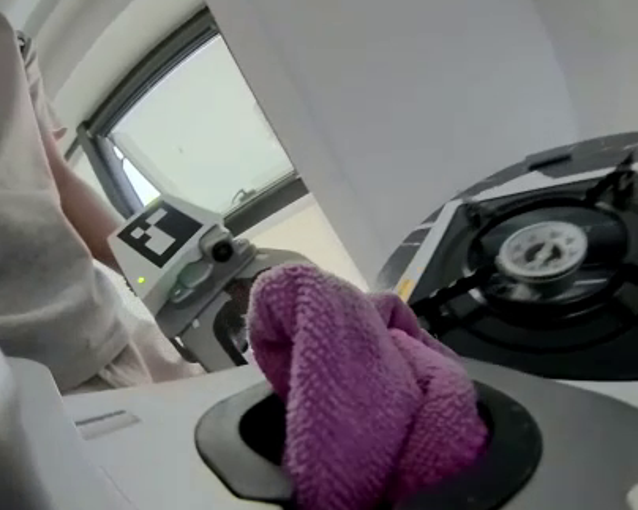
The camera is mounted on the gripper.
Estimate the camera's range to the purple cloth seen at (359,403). 2.0 in.
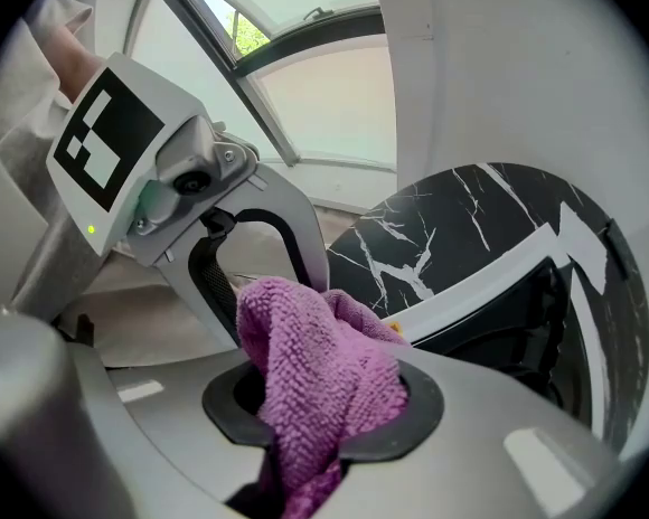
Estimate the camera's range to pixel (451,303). 3.6 in.
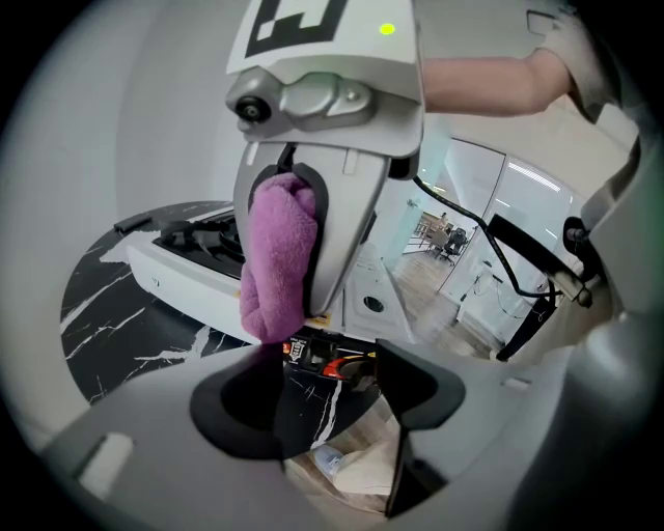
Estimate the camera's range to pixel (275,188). 2.6 in.
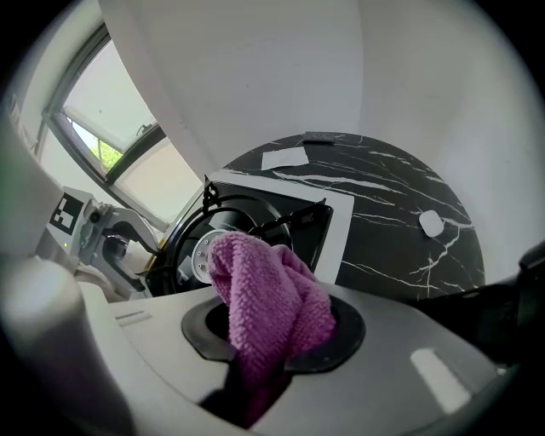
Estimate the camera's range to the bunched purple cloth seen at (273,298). 2.1 in.
